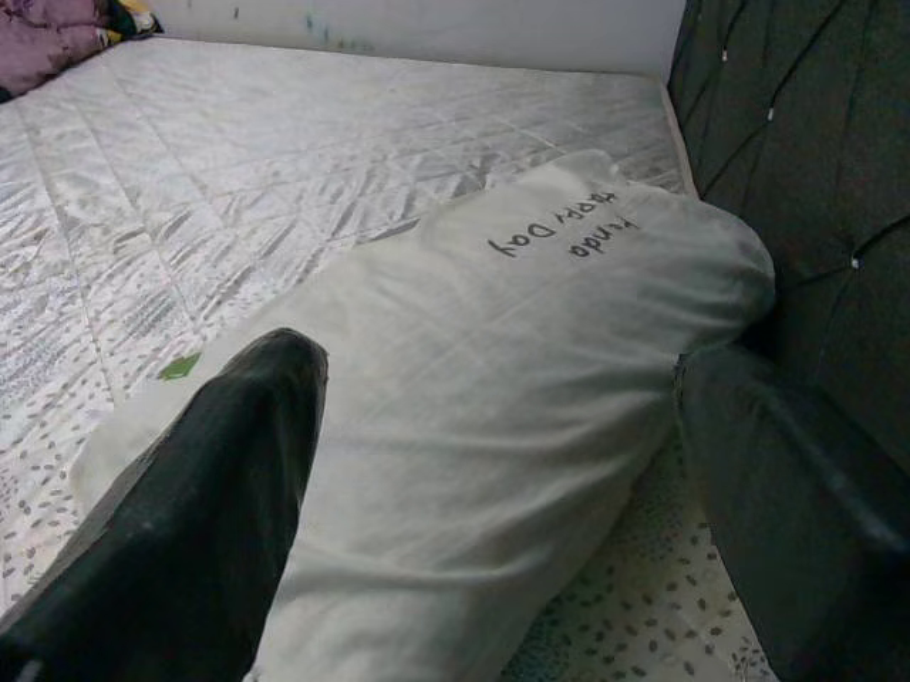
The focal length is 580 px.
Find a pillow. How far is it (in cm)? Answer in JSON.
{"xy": [504, 340], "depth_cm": 37.3}
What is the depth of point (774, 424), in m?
0.073
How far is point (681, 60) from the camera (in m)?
1.045
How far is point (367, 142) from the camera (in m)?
0.949
